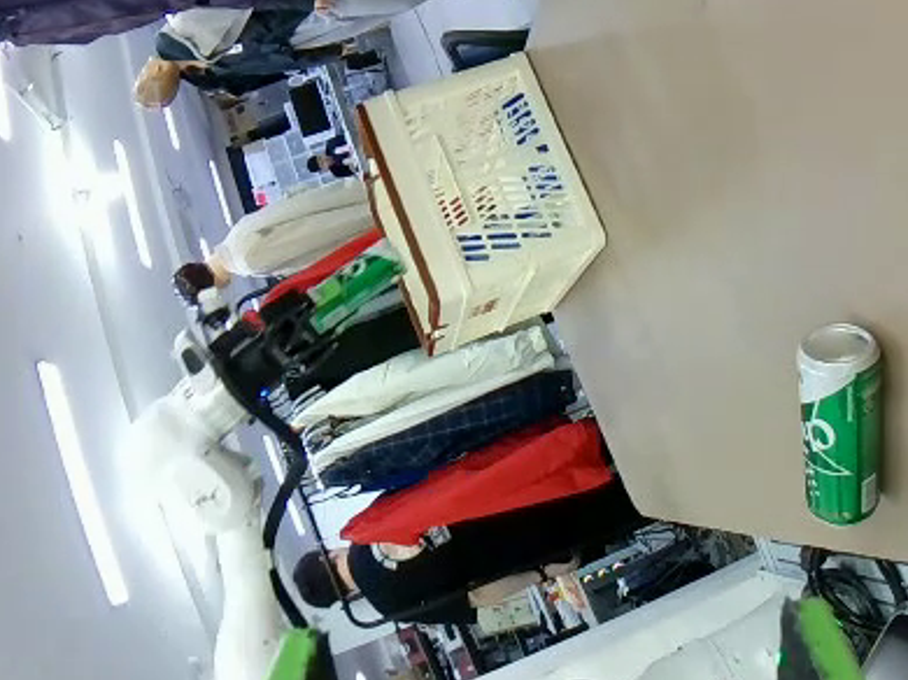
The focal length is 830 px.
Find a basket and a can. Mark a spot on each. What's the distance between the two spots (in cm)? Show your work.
Basket: pixel (480, 206), depth ≈ 88.0 cm
Can: pixel (839, 357), depth ≈ 51.6 cm
Difference in the image plane ≈ 32.0 cm
Depth difference = 88.0 − 51.6 = 36.4 cm
Total distance = √(difference in the image plane² + depth difference²) = √(32.0² + 36.4²) = 48.5 cm
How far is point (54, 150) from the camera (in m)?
4.160
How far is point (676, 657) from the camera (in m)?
1.079
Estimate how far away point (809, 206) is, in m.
0.513
